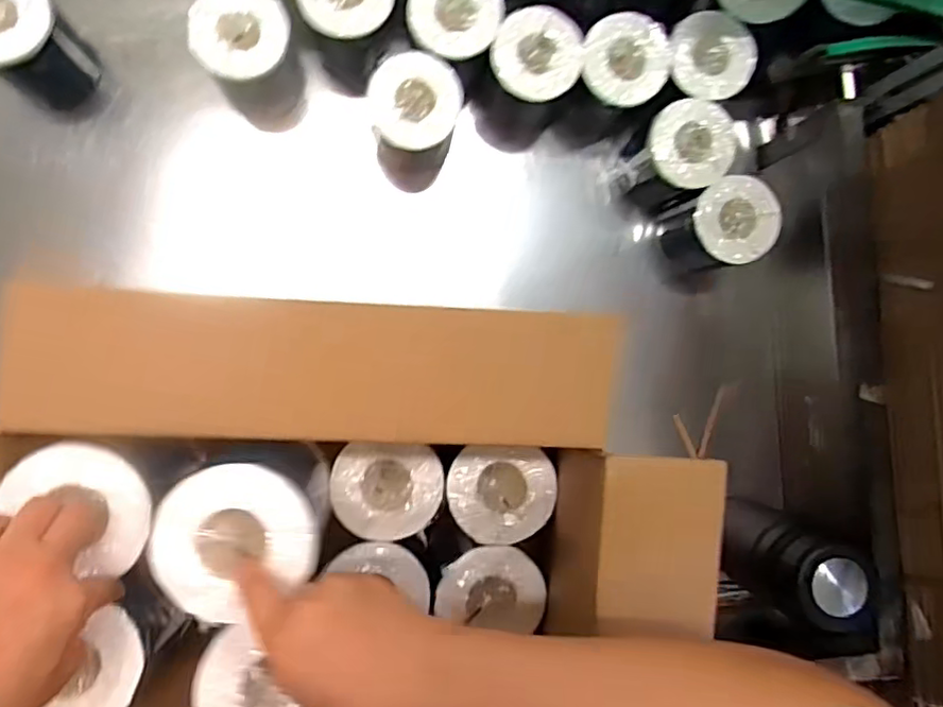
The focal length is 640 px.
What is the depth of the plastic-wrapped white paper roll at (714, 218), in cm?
74.3
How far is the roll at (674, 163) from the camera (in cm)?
74.1
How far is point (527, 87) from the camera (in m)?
0.690
